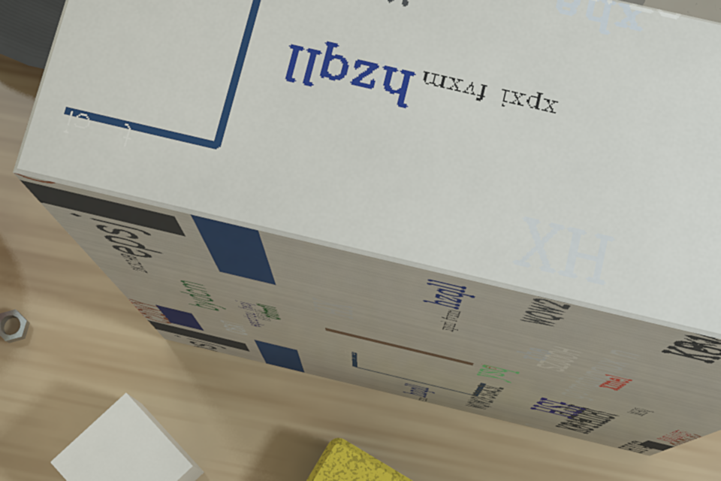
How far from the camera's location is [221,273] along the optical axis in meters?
0.32

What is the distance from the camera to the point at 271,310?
1.161 ft

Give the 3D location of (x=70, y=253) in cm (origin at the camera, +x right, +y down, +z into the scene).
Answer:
(-9.9, 0.4, 47.5)

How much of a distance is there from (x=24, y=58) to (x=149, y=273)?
0.15 metres

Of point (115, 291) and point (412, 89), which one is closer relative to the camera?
point (412, 89)

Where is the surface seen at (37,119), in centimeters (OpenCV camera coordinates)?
(-6.2, -2.3, 26.8)

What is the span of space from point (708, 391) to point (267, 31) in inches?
5.14

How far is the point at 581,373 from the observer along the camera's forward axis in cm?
33.2

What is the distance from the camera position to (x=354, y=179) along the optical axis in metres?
0.27

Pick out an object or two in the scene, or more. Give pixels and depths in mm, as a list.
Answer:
- block (126, 449): 429 mm

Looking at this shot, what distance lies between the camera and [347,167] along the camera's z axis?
10.45 inches

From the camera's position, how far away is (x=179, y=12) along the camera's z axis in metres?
0.27

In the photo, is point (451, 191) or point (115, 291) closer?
point (451, 191)

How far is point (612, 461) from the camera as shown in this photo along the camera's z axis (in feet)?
1.50

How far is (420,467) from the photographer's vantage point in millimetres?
459

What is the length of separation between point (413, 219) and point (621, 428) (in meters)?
0.17

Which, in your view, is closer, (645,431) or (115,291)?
(645,431)

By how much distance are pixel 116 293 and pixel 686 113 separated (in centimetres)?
25.5
